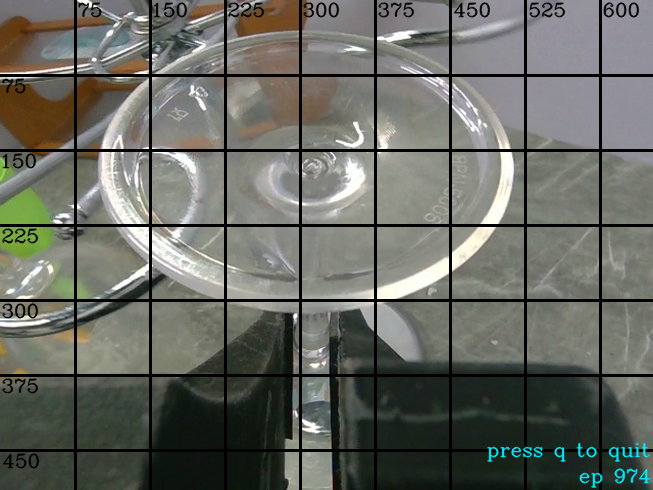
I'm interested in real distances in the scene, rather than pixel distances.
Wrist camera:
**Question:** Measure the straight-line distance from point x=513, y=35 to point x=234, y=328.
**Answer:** 0.432 m.

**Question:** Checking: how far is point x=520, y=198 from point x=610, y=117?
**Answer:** 0.126 m.

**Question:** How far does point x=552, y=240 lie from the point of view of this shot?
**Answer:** 0.436 m.

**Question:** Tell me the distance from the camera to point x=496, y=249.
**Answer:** 0.444 m.

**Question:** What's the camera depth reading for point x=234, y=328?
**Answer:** 0.459 m.

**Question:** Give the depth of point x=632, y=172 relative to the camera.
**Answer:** 0.464 m.

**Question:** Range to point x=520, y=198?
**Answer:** 0.477 m.

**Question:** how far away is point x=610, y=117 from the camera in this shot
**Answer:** 0.460 m.

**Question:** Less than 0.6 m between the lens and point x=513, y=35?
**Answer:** Yes.

